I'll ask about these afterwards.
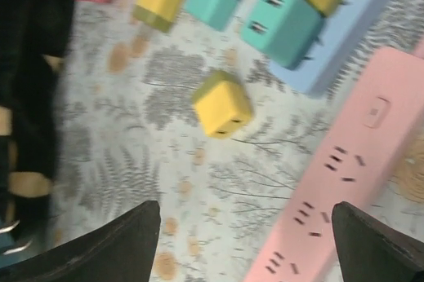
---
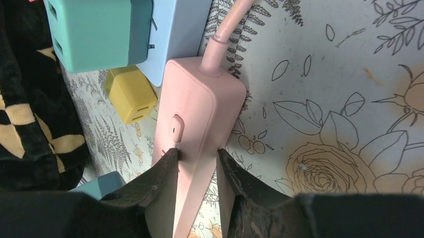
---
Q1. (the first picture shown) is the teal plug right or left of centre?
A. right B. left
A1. A.

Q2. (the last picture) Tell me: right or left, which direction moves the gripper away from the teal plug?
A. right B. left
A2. A.

